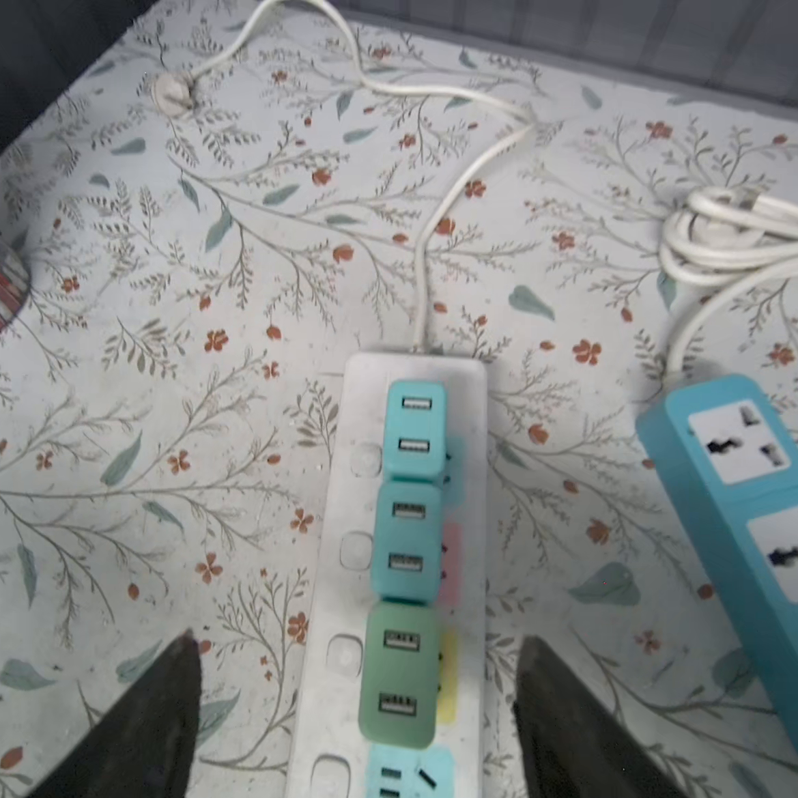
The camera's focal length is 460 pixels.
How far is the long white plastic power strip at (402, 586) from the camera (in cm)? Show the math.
Physical size ≈ 7.8 cm
Opposite edges: (313, 584), (486, 588)
Size in the image = √((486 - 313)² + (588 - 584)²) = 173 px
Depth = focal length · physical size / size in the image = 460 · 7.8 / 173 = 20.7 cm
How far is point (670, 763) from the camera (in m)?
0.199
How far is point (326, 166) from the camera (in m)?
0.363
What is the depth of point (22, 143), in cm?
41.0
